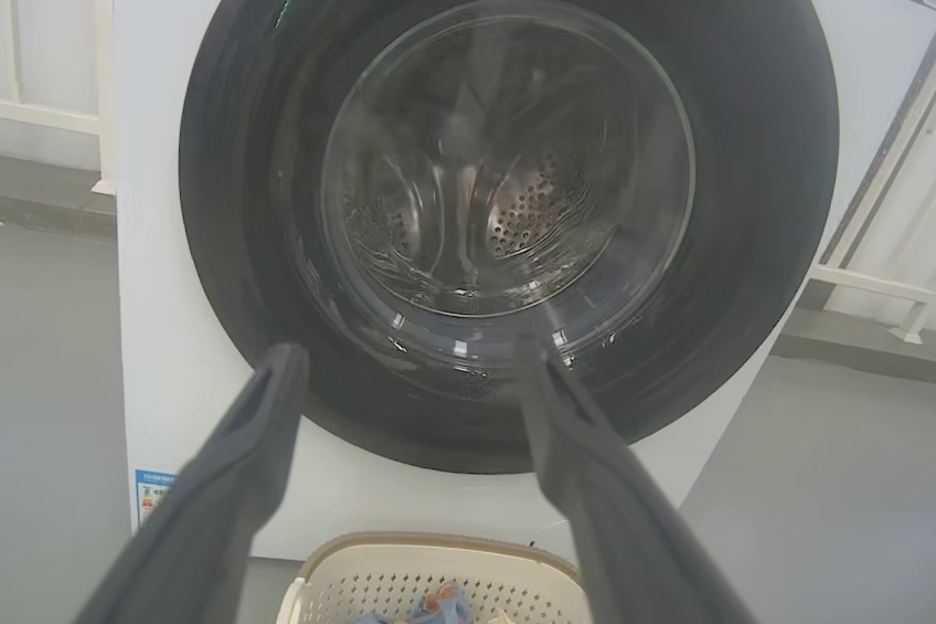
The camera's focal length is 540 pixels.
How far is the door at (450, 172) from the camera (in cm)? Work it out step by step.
Real size ≈ 43.8 cm
Endpoints: (179, 172), (835, 172)
Size in the image = 835 − 179 = 656 px
Depth = focal length × real size / size in the image = 540 × 43.8 / 656 = 36.1 cm
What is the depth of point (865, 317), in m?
1.457
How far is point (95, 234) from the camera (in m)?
1.074
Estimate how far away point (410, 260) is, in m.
0.455
